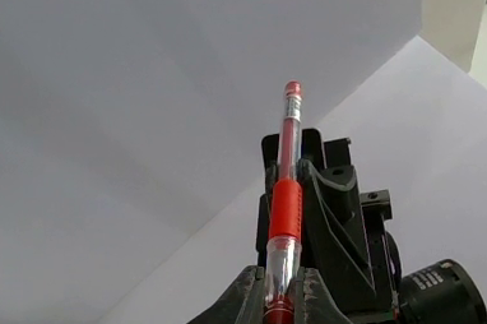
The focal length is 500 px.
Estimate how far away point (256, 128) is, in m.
0.911
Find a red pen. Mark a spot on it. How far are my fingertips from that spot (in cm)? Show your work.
Where the fingertips would meet: pixel (280, 279), depth ≈ 14.9 cm
Red pen: pixel (284, 246), depth ≈ 15.9 cm
Forward = object depth − fingertip depth = 15.9 − 14.9 = 1.0 cm
Right of the fingertips ≈ 0.1 cm
Down from the fingertips ≈ -0.9 cm
Distance = √(forward² + right² + down²) = √(1.0² + 0.1² + (-0.9)²) = 1.3 cm
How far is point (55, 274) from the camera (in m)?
0.822
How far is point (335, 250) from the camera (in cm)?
22.2
